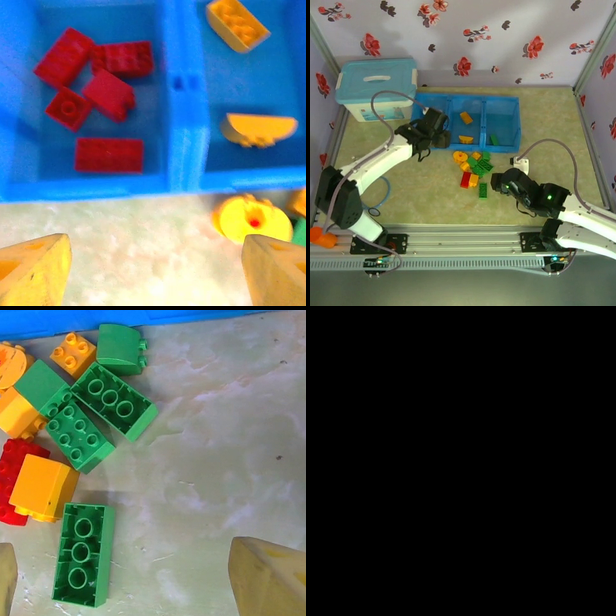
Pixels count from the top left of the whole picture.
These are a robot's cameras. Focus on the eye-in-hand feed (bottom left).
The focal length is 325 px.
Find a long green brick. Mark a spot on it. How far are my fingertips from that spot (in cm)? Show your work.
Where the fingertips would meet: pixel (122, 556), depth: about 9.3 cm
Long green brick: pixel (83, 552), depth: about 22.1 cm
Forward = object depth - fingertip depth = 22.1 - 9.3 = 12.8 cm
Right of the fingertips: about -2.4 cm
Down from the fingertips: about 4.8 cm
Straight-line distance = sqrt(forward^2 + right^2 + down^2) = sqrt(12.8^2 + (-2.4)^2 + 4.8^2) = 13.9 cm
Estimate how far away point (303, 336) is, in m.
0.236
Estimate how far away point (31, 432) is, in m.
0.277
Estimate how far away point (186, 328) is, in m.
0.268
